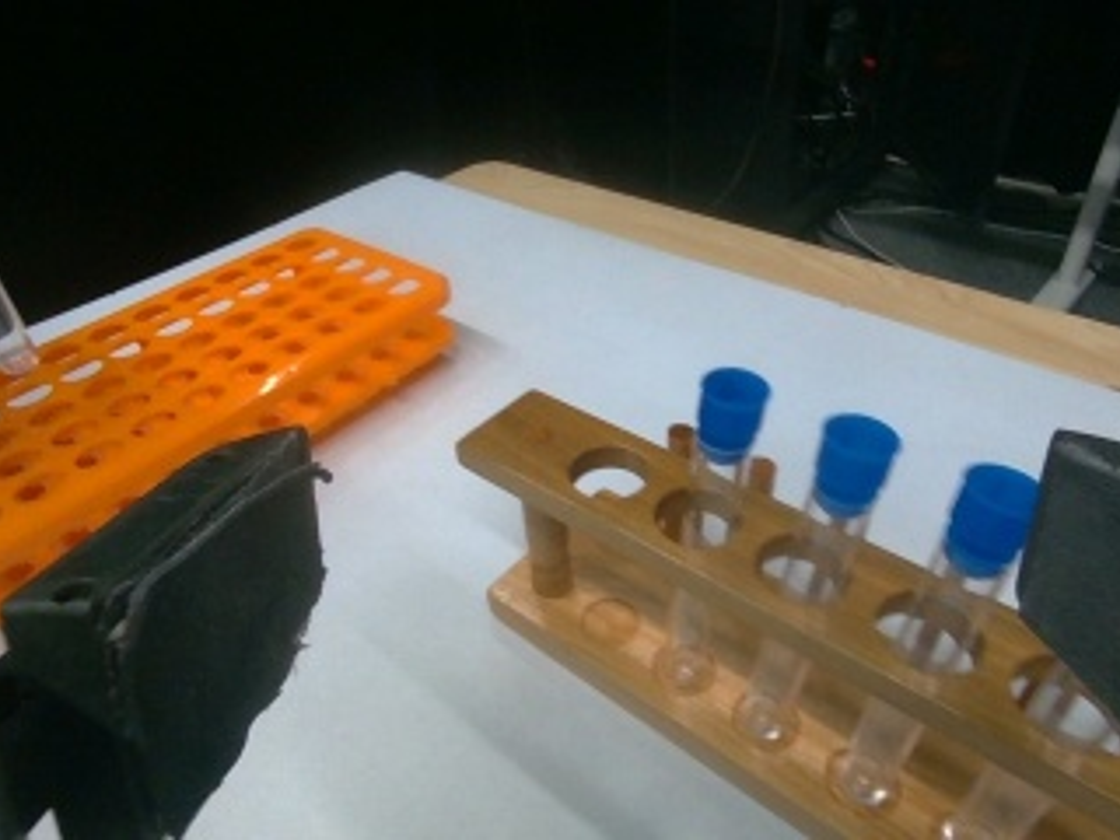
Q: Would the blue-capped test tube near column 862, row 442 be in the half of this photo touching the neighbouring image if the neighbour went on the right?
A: yes
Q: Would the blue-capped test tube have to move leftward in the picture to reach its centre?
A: yes
